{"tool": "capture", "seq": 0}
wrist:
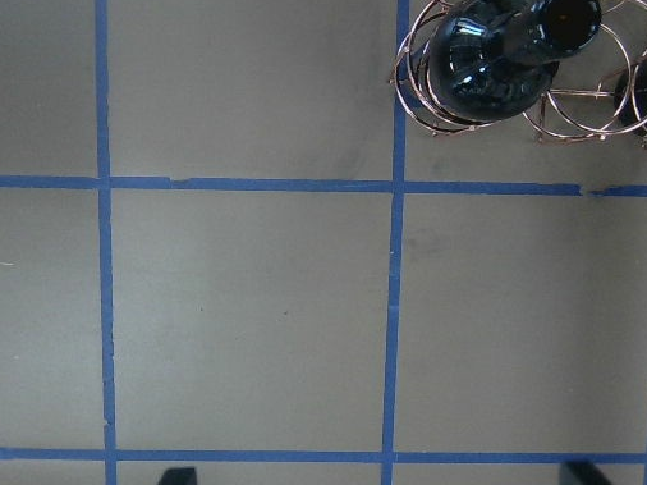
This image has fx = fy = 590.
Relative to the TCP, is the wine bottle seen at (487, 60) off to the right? yep
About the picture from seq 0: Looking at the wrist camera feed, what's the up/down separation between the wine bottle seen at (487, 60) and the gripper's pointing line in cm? up 14.6cm
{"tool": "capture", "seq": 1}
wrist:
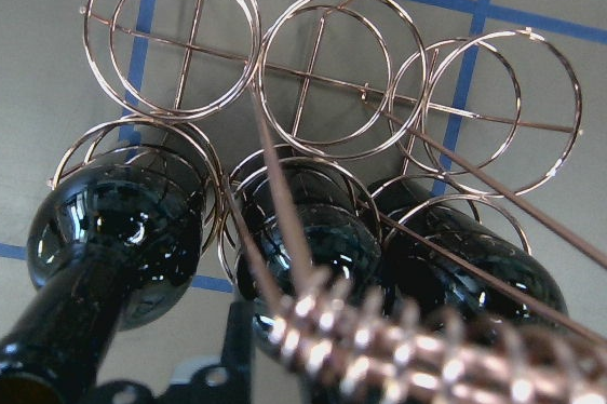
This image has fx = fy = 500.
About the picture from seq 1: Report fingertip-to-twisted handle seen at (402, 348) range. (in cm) roughly 3.7cm
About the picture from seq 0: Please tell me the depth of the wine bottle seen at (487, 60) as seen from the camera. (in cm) roughly 30.2cm
